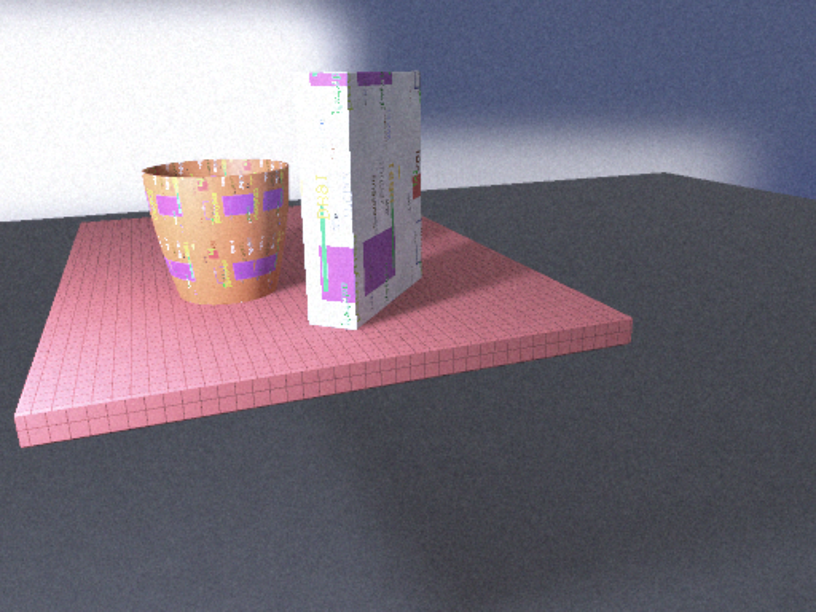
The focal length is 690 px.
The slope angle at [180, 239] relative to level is 80 degrees.
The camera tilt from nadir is 71 degrees.
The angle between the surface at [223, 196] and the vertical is 4 degrees.
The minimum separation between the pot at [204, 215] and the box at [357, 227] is 67 millimeters.
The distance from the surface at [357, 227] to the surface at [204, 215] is 167 millimeters.
